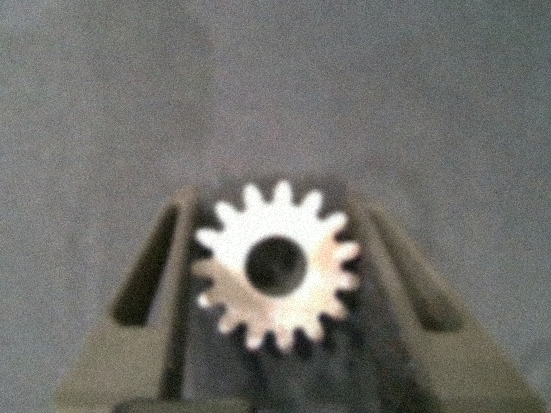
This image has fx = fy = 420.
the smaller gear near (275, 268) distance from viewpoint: 12.7 centimetres
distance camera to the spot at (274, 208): 10.4 centimetres
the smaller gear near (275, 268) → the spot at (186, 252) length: 3.7 centimetres
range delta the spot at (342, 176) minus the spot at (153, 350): 6.3 centimetres
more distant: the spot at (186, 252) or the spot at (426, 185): The spot at (426, 185)
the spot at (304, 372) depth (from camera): 13.0 centimetres
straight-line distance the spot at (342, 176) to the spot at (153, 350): 8.3 centimetres
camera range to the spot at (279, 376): 12.9 centimetres
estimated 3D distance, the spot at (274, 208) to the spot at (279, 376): 5.8 centimetres
